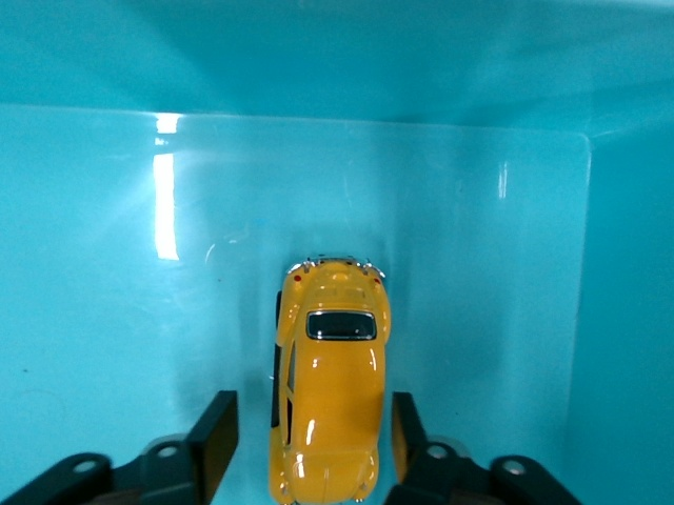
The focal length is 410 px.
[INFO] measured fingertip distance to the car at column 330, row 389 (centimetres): 2.7
